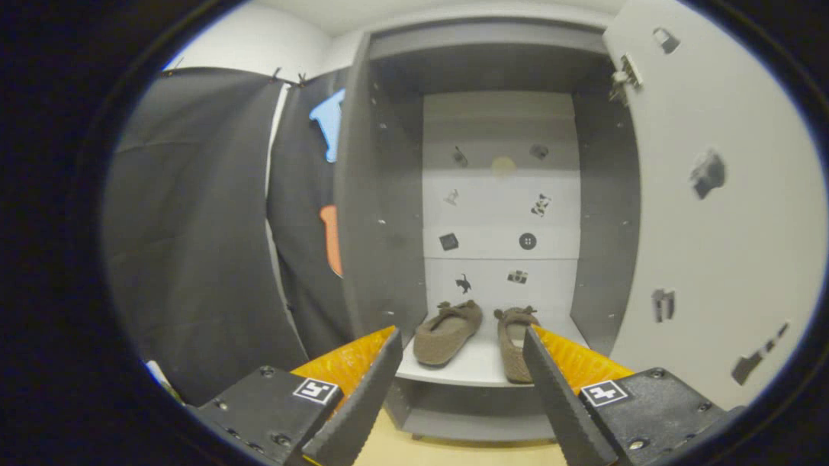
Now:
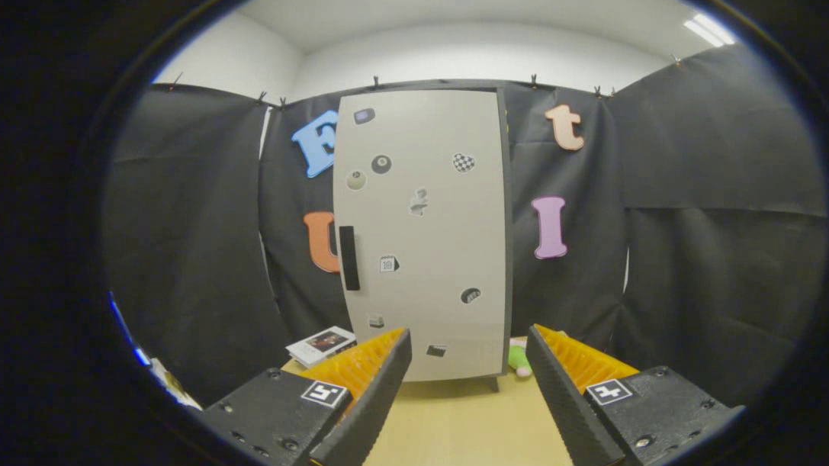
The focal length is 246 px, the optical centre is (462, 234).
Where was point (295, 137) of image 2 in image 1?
[313, 115]
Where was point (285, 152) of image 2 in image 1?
[302, 135]
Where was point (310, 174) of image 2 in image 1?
[330, 158]
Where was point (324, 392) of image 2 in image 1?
on the gripper
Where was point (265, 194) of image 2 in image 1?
[275, 182]
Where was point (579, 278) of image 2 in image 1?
hidden
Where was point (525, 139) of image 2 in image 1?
hidden
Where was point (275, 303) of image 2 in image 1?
[287, 314]
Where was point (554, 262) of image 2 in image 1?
hidden
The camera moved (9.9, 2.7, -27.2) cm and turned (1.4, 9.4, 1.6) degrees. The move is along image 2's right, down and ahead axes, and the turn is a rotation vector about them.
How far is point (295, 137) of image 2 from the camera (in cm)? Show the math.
Match in image 1: (313, 115)
Lens distortion: too large to triangulate
Estimated depth ≈ 94.7 cm
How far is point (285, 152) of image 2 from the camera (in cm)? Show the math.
Match in image 1: (302, 135)
Lens distortion: too large to triangulate
Estimated depth ≈ 94.2 cm
